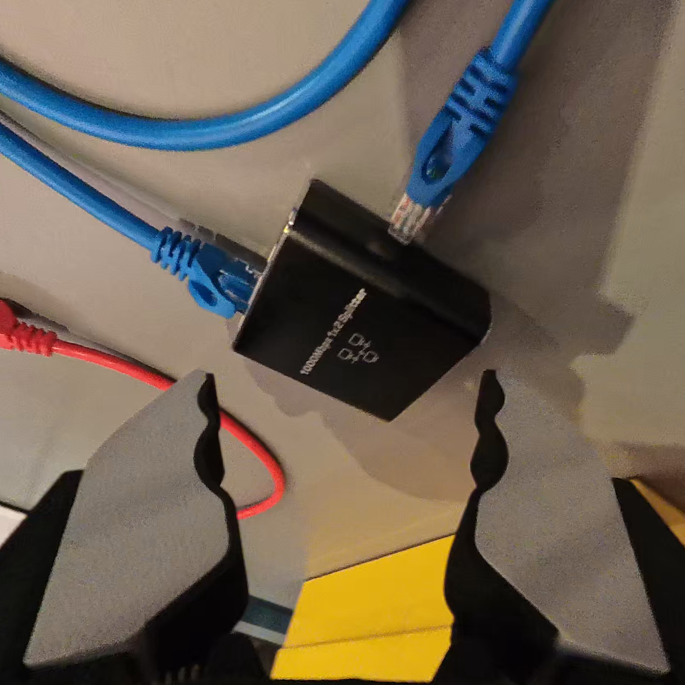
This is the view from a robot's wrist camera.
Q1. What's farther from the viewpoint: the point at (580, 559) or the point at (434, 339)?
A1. point at (434, 339)

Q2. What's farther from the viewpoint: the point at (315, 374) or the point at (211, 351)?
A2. point at (211, 351)

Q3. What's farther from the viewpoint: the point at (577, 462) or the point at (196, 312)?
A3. point at (196, 312)

